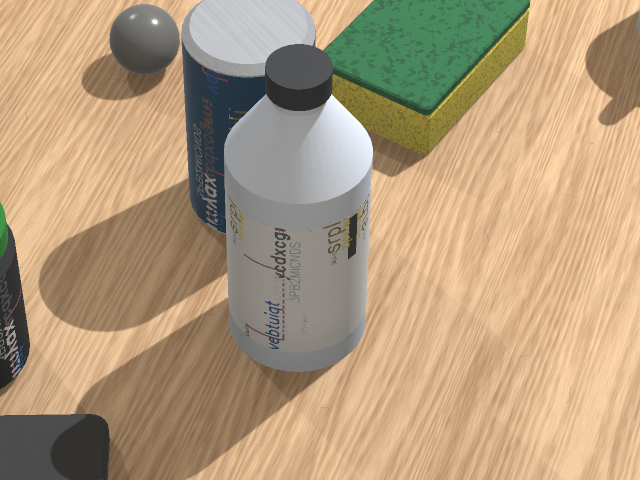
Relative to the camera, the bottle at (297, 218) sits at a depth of 88.0cm.
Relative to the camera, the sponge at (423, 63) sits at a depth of 106.2cm.
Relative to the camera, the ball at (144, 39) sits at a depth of 107.8cm.
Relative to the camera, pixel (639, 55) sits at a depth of 112.4cm.
